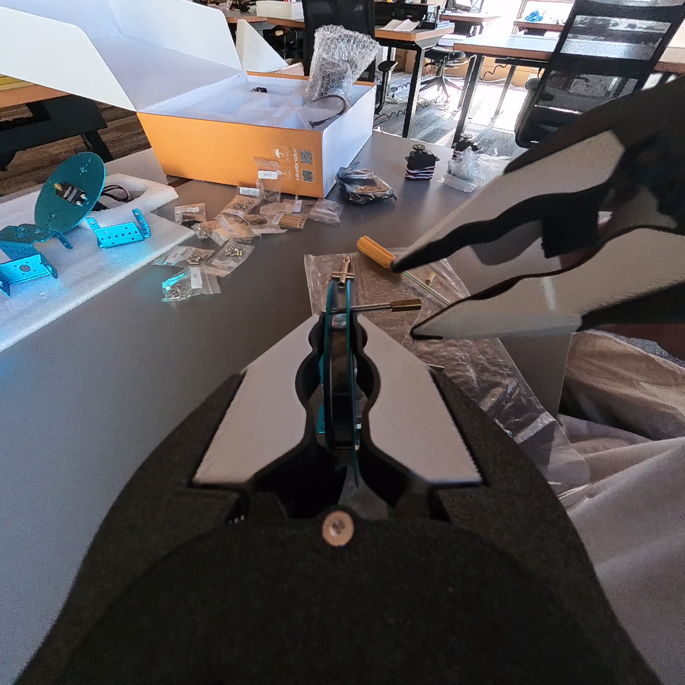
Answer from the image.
Q: Need the farther of the surface at (x=675, y=639) and the surface at (x=579, y=16) from the camera. Answer in JSON.
A: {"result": "surface at (x=579, y=16)"}
Q: Need the farther of the surface at (x=185, y=185) and the surface at (x=243, y=278) from the camera. Answer in JSON.
A: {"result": "surface at (x=185, y=185)"}
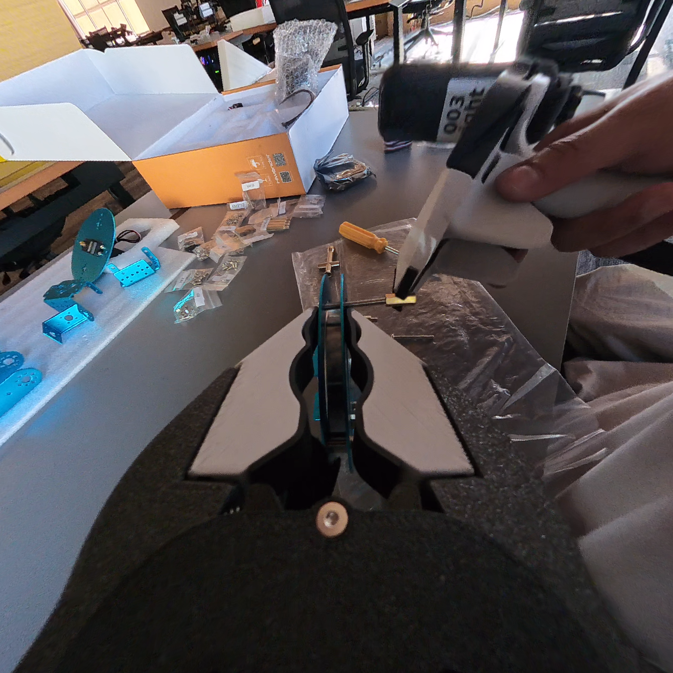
Q: Need the farther of the surface at (x=134, y=367) and the surface at (x=271, y=454) from the camera. Answer in JSON.
A: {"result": "surface at (x=134, y=367)"}
Q: Need the farther of the surface at (x=342, y=642) and the surface at (x=399, y=432) from the camera. Answer in JSON.
A: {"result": "surface at (x=399, y=432)"}
